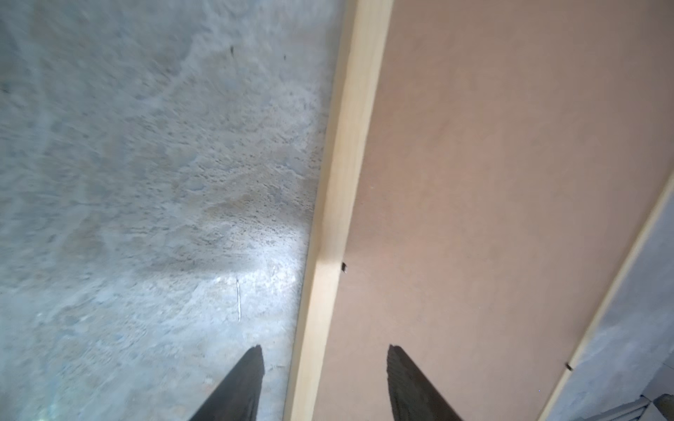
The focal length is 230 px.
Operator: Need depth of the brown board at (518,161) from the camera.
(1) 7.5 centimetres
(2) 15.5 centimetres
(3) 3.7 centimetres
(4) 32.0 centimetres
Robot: (2) 15.5 centimetres
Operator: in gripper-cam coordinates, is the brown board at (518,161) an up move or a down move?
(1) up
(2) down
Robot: (1) up
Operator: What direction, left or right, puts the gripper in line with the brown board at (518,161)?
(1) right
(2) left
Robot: (1) right
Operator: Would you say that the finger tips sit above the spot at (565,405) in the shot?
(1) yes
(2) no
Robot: (1) yes
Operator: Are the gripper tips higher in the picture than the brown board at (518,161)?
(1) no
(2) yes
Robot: (1) no
